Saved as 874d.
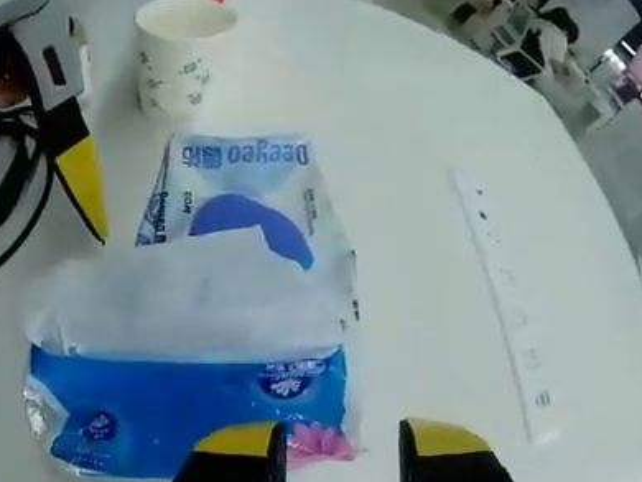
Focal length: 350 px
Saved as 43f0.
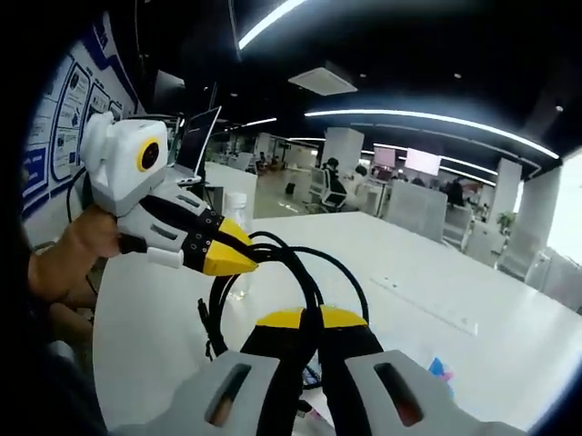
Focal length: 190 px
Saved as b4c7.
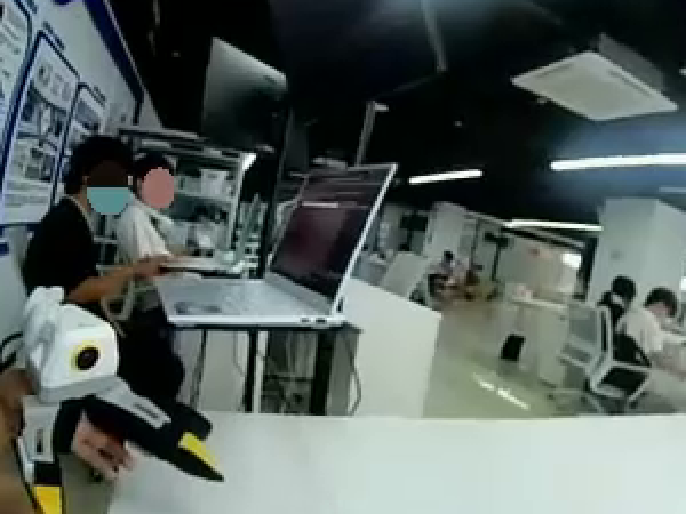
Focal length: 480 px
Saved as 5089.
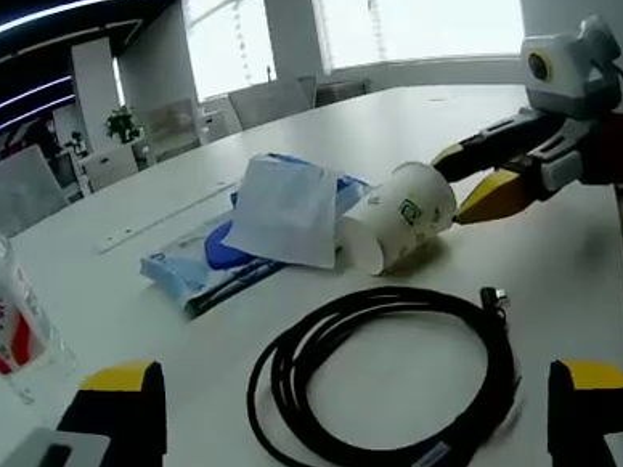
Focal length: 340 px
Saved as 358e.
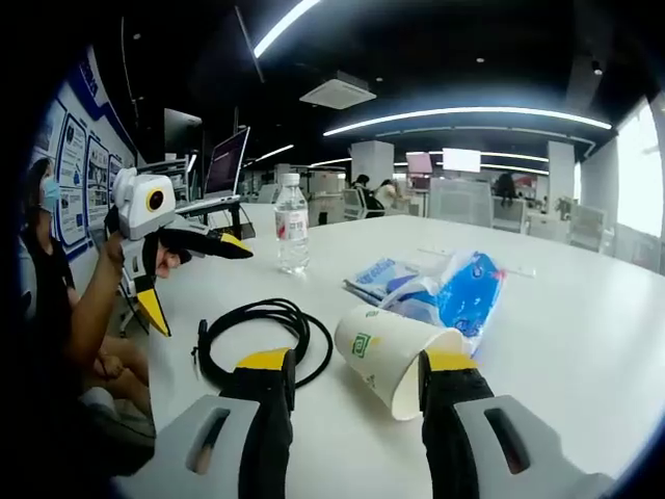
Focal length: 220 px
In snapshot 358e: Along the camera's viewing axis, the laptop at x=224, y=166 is 67.7 cm out.
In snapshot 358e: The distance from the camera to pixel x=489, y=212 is 135.0 cm.
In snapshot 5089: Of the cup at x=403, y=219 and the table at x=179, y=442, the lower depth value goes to the table.
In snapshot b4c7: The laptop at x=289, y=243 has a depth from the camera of 94.9 cm.
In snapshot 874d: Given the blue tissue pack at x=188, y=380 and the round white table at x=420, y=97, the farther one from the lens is the round white table.
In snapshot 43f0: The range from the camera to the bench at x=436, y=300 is 36.1 cm.
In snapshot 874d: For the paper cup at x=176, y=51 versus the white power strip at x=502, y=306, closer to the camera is the paper cup.
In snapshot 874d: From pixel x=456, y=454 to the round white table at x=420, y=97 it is 43.3 cm.
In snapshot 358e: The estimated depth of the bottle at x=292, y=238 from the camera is 36.4 cm.
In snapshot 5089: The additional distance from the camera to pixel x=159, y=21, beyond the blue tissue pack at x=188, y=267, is 412.9 cm.
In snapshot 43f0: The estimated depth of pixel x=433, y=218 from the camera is 126.4 cm.
